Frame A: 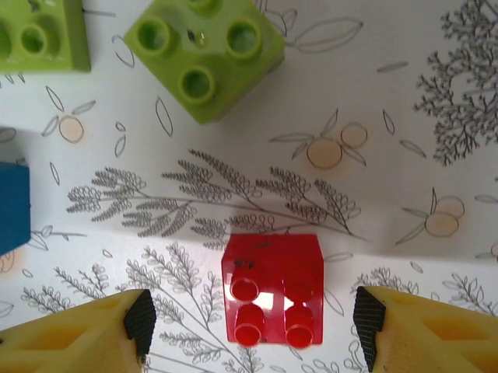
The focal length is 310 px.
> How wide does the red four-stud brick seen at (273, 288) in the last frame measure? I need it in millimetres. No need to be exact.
31
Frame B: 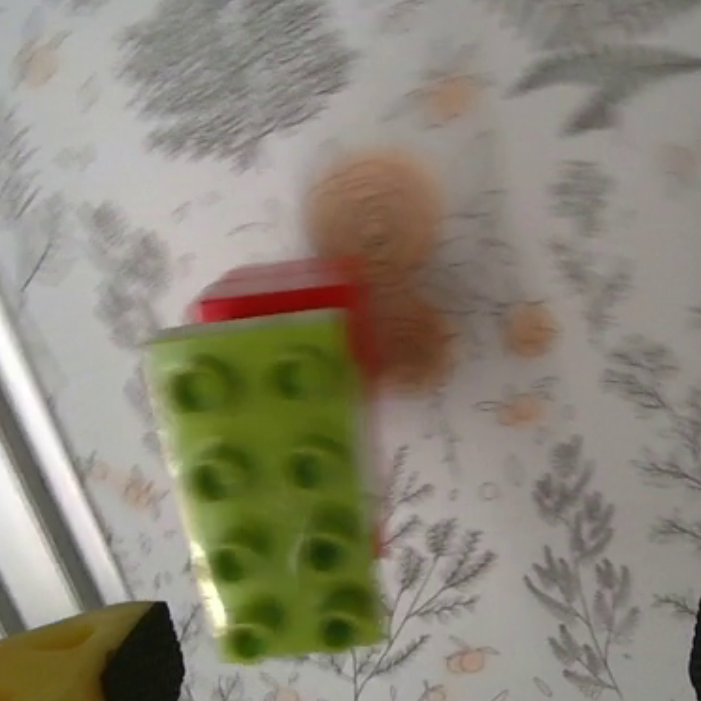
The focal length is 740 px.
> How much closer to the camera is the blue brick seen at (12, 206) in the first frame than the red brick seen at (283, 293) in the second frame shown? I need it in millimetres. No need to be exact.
40
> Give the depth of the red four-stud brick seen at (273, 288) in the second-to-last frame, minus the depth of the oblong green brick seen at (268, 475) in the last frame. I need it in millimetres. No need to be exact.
-35
